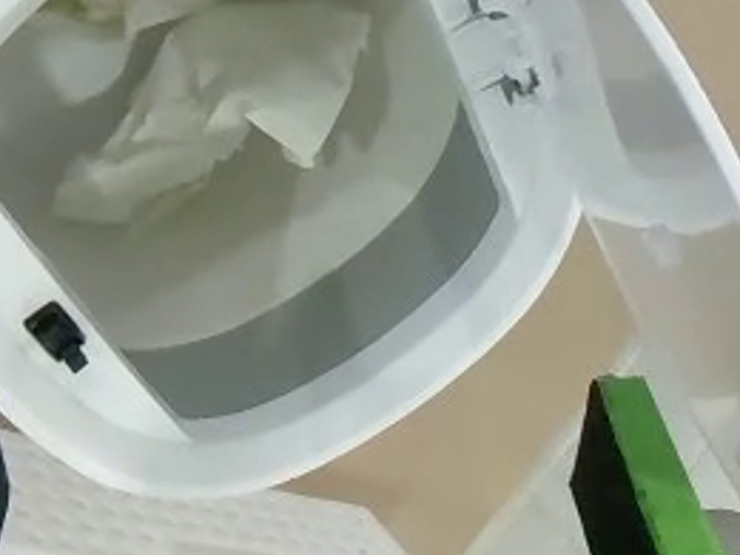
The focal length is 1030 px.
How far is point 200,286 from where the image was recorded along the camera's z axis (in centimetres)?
27.9

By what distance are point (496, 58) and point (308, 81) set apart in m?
0.076

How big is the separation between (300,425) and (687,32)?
0.261m

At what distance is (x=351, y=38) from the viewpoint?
0.262m

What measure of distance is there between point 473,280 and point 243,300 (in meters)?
0.068

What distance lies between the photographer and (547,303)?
0.442 metres

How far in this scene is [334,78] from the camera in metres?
0.264

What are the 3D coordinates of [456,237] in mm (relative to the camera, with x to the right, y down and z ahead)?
(21, -9, 246)

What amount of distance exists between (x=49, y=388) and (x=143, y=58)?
0.416 feet

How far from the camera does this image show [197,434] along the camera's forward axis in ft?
0.732

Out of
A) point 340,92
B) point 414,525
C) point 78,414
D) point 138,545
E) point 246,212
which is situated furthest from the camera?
point 414,525

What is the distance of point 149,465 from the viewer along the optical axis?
21.1 centimetres

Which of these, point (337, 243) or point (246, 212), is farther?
point (246, 212)

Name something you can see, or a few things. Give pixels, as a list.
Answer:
- crumpled white paper (197, 95)

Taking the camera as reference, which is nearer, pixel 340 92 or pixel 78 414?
pixel 78 414

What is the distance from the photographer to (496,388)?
456 millimetres

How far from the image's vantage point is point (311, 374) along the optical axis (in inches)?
9.52

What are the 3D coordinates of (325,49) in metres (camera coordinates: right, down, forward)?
(-0.012, -0.059, 0.263)
